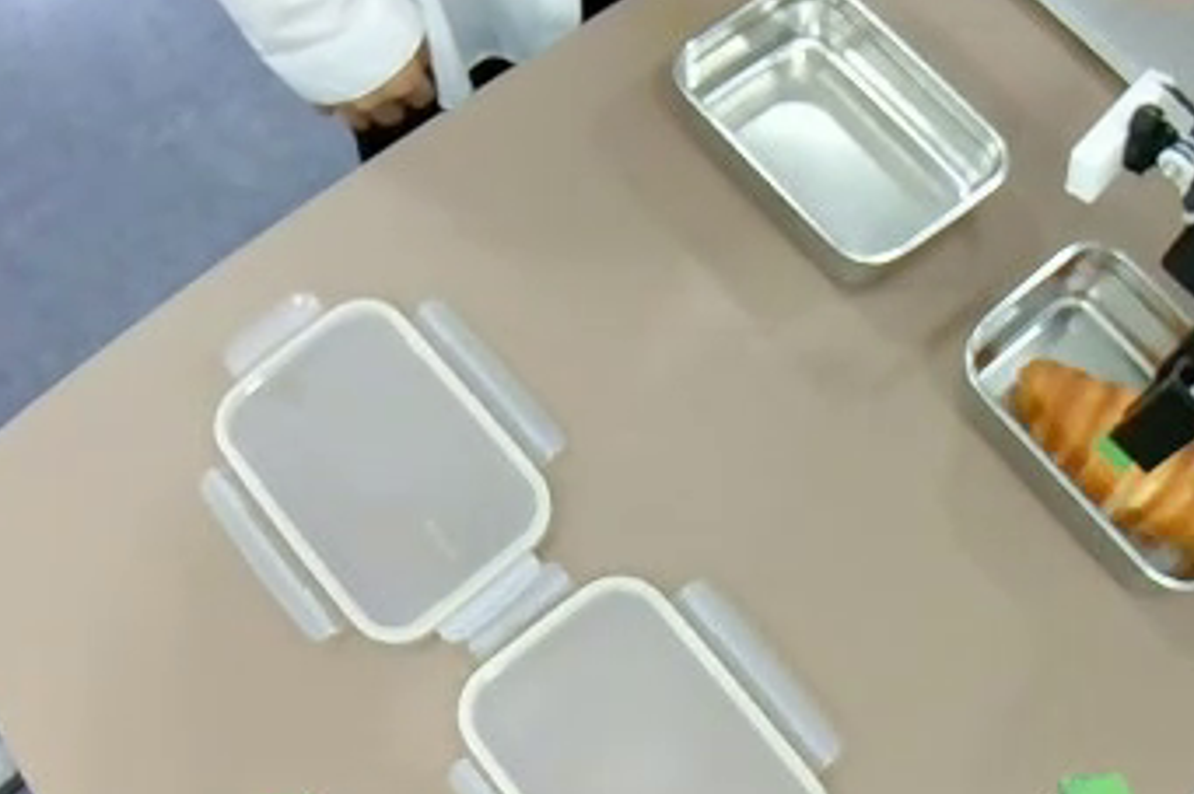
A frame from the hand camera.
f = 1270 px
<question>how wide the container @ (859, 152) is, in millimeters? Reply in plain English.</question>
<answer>The container @ (859, 152) measures 181 mm across.</answer>
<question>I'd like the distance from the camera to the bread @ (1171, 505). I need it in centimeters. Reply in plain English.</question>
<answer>Looking through the camera, the bread @ (1171, 505) is about 66 cm away.</answer>
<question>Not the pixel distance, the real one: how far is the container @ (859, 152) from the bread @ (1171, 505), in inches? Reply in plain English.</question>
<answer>The Euclidean distance from the container @ (859, 152) to the bread @ (1171, 505) measures 11 in.</answer>
